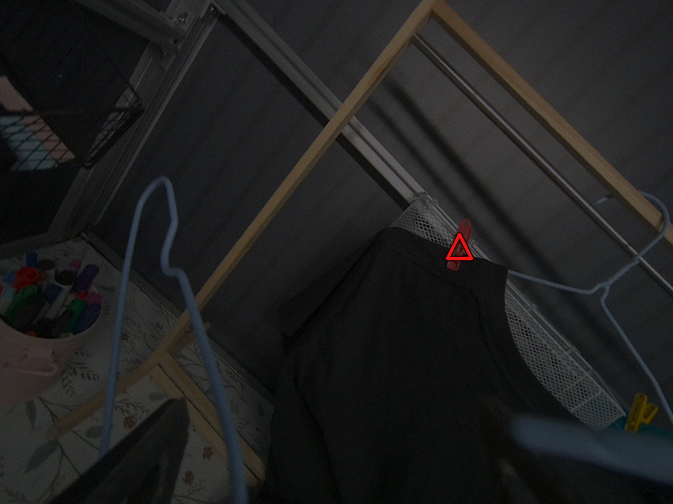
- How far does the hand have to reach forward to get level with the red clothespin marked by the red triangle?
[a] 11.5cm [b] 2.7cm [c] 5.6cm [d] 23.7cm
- d
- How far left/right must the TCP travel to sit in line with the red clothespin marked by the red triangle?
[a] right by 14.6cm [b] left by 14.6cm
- a
